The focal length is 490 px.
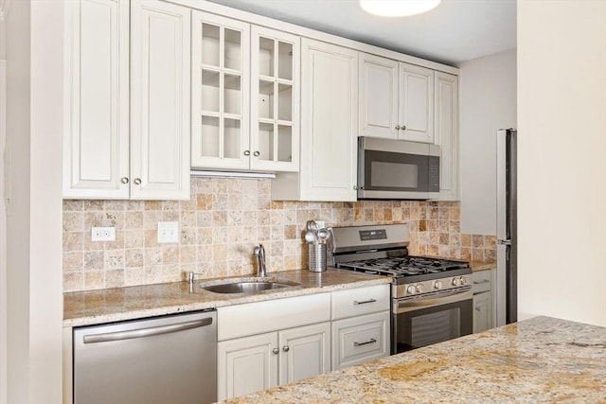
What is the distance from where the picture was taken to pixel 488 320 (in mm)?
3617

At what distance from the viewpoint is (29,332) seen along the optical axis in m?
1.84

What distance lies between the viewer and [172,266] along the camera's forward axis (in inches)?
110

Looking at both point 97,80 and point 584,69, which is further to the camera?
point 97,80

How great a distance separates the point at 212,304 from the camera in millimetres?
2260

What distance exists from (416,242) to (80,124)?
110 inches

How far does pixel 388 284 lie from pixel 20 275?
1.95 m

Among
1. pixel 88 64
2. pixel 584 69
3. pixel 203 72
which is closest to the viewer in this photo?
pixel 584 69

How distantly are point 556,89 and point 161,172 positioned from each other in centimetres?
176

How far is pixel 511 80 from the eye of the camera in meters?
3.60

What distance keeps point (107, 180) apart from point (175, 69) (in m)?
0.66

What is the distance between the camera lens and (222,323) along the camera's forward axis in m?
2.30

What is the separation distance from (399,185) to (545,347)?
2.25 meters

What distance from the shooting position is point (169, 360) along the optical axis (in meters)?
2.14

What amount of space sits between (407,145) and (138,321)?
87.7 inches

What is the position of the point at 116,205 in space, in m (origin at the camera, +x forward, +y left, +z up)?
(2.63, 0.99, -0.02)

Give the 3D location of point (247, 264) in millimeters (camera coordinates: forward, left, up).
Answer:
(3096, 348, -392)

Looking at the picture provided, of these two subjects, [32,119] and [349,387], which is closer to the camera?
[349,387]

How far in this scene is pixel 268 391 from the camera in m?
0.99

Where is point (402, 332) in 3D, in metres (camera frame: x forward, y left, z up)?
(2.99, -0.61, -0.79)

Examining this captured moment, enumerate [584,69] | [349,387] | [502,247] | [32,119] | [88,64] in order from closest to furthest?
[349,387], [584,69], [32,119], [88,64], [502,247]

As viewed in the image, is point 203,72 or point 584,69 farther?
point 203,72

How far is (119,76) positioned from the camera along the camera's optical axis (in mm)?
2336
